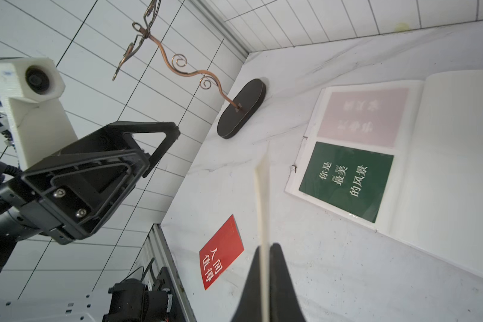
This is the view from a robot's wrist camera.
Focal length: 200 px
Width of the green card at (346, 175) greater than 89 millimeters? Answer: Yes.
the depth at the green card at (346, 175)? Answer: 353 millimeters.
